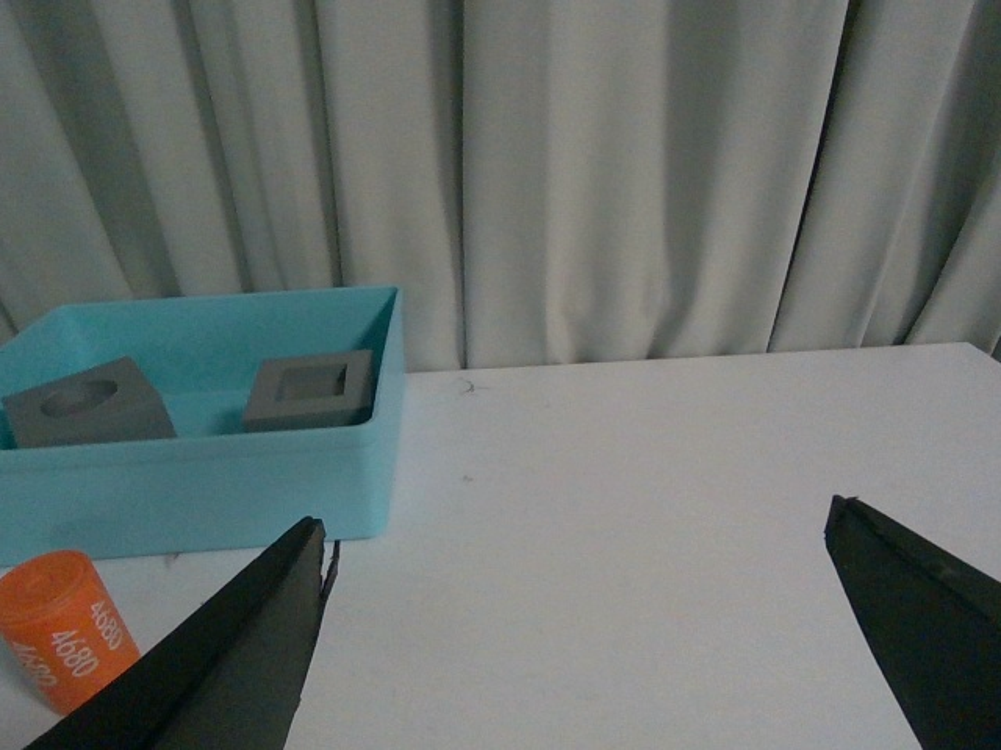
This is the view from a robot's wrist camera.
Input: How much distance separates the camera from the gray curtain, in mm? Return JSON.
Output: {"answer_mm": 526}
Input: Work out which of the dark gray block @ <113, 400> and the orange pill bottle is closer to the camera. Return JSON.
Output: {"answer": "orange pill bottle"}
